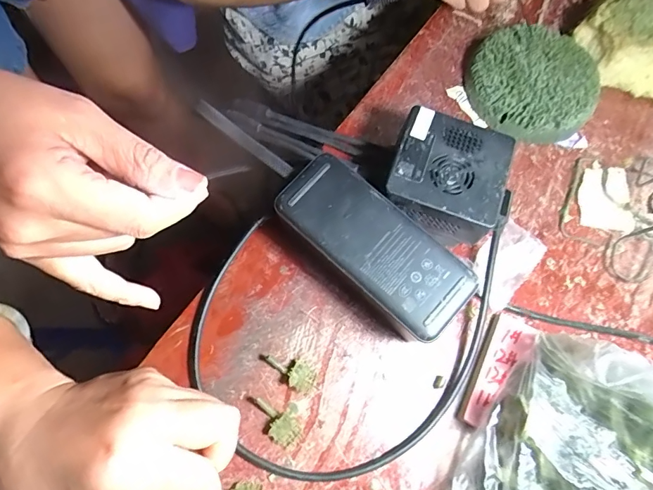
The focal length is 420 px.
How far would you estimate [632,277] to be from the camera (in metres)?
0.303

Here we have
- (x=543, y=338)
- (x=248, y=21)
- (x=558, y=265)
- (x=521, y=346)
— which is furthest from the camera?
(x=248, y=21)

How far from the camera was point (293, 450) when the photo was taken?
26.4 cm

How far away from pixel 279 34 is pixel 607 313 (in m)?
0.468

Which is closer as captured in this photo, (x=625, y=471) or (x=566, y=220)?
(x=625, y=471)

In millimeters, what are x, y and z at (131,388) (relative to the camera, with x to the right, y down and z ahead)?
(-107, 79, 231)

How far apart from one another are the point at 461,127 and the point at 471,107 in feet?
0.258

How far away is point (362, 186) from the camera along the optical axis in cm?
26.3

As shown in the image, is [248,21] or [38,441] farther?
[248,21]

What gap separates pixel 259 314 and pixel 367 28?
0.432 meters

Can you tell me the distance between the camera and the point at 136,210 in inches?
7.21

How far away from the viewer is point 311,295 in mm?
296

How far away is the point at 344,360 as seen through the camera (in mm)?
282

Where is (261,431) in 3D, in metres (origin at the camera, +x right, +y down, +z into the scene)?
(-0.041, 0.118, 0.267)

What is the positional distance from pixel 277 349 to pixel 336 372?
0.140 ft

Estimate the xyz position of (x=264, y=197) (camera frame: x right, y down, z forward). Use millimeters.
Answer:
(-157, -120, 1059)

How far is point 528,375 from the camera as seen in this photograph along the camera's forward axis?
243 mm

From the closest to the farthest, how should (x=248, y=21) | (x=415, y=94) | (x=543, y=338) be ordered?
(x=543, y=338)
(x=415, y=94)
(x=248, y=21)

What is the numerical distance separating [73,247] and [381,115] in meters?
0.247

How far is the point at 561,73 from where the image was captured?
0.348m

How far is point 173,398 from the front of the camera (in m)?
0.229

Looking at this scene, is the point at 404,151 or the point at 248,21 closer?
the point at 404,151
